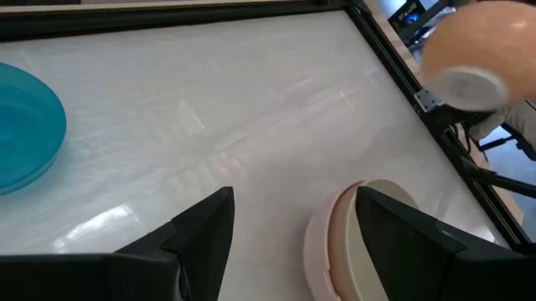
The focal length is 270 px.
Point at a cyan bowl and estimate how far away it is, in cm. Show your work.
Location: (24, 125)
Edges: (33, 75), (33, 181)
Apparent size = 181 − 75 = 106 px
Real size ≈ 9.7 cm
Distance from the camera = focal length × real size ÷ apparent size = 270 × 9.7 ÷ 106 = 24.7 cm
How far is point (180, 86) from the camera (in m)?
0.378
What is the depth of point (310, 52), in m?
0.582
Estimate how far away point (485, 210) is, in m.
0.688
